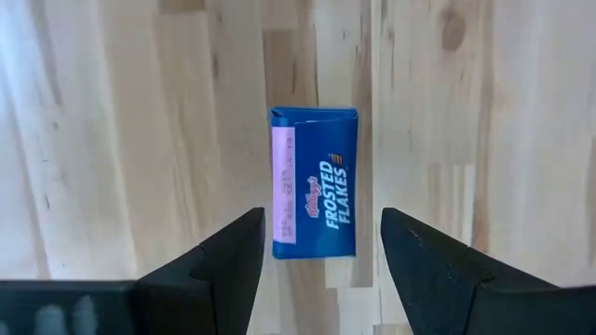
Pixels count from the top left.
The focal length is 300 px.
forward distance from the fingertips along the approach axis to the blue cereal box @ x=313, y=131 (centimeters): 3
